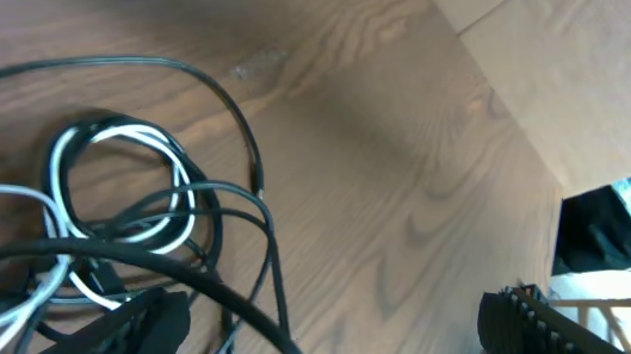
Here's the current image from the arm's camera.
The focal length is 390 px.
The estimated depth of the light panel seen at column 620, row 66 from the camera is 628 millimeters.
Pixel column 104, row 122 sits 261 millimeters from the camera.
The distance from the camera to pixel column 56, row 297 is 215 millimeters.
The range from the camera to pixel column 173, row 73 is 320 millimeters.
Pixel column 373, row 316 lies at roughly 348 millimeters from the camera.
